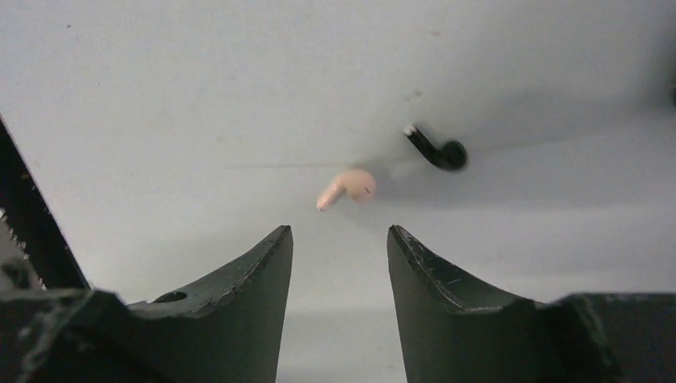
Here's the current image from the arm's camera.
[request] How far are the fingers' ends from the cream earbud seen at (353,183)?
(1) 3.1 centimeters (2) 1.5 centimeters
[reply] (1) 3.1 centimeters
